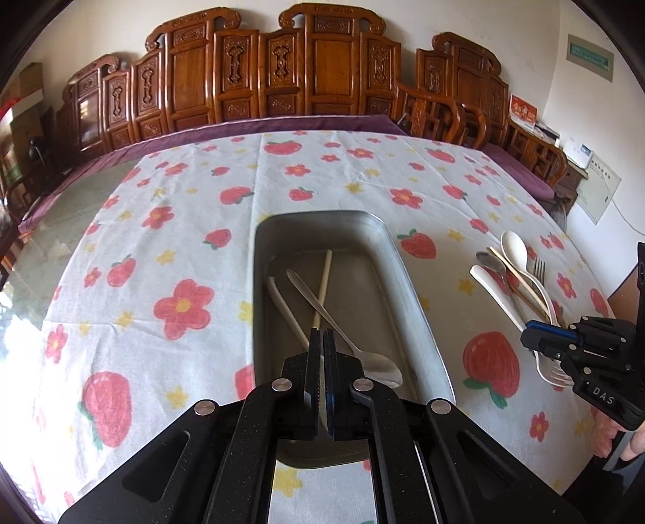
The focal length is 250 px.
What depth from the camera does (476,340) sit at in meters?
0.21

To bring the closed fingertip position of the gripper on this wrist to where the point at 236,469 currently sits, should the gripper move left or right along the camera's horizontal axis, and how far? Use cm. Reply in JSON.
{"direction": "left", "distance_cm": 2.0}

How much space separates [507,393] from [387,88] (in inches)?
51.98

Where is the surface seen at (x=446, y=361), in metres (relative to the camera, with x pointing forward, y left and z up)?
(0.198, -0.115, -0.081)

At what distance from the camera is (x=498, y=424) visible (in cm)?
15.4

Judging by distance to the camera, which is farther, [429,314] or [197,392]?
[429,314]

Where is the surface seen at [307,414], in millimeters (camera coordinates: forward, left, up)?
(70, 5, -44)

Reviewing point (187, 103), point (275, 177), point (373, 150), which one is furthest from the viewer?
point (187, 103)

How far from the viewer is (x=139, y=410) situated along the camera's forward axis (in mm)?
148

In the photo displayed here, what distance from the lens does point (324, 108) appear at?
1.01 meters

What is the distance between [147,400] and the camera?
0.512 ft

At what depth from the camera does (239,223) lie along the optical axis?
30.1 centimetres

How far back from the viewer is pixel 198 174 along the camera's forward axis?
39.1 cm

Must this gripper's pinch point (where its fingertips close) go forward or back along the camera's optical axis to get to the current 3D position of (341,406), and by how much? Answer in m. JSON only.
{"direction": "back", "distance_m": 0.058}

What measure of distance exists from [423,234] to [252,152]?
367 mm

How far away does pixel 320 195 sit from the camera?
34.9 cm

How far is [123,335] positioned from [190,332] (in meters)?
0.09

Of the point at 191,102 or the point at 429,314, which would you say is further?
the point at 191,102

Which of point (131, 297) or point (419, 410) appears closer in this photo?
point (419, 410)

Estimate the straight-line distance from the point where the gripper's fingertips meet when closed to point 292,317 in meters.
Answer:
0.09

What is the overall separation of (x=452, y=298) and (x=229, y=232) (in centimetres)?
27.3

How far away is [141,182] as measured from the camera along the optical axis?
38.4cm

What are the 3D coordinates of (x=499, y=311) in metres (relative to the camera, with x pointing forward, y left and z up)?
(0.234, -0.207, -0.043)

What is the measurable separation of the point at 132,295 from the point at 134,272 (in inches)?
1.43

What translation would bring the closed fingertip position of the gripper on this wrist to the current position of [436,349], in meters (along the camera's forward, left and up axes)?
(0.018, -0.077, -0.016)

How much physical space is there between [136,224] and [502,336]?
1.683 ft

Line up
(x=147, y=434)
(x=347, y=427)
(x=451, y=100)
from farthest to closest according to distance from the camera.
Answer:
(x=451, y=100) > (x=147, y=434) > (x=347, y=427)
